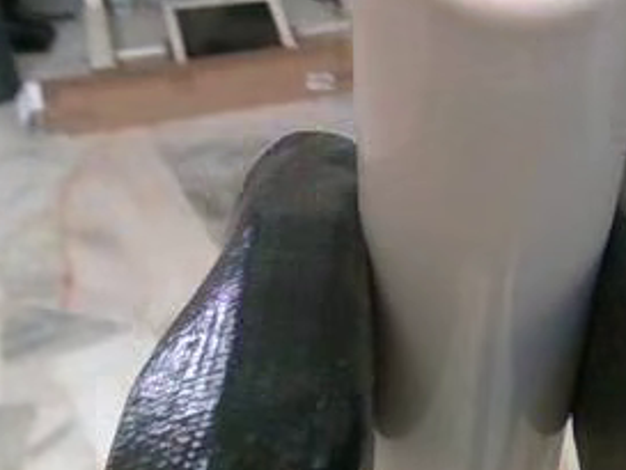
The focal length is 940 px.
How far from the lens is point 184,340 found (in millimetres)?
69

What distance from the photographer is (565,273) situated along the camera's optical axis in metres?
0.073

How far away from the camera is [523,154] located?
63 mm

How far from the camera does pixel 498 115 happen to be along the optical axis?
6.1 centimetres

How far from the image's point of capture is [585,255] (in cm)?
7.2

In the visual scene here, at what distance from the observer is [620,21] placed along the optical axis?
0.058m

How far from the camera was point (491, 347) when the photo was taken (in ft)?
0.253

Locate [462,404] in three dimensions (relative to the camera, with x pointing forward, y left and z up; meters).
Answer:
(0.083, -0.013, -0.015)

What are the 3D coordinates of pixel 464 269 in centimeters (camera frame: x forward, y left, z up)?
(7.2, -1.2, -0.3)

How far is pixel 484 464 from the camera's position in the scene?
89mm

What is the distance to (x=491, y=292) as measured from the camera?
7.3 centimetres
